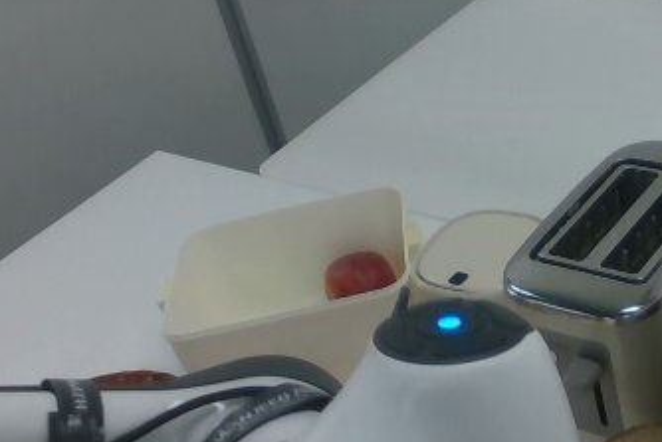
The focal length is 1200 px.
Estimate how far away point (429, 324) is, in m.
0.531
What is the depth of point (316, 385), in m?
0.600
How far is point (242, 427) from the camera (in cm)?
55.2
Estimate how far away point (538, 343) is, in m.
0.526
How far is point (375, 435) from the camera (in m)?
0.501
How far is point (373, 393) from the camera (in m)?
0.508
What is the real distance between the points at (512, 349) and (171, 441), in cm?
17.9
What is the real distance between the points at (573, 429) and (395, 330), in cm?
9.2
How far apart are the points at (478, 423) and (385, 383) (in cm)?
4.3
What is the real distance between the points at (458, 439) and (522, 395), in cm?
3.3
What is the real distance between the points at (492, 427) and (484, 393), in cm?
1.6
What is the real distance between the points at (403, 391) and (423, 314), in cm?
4.9
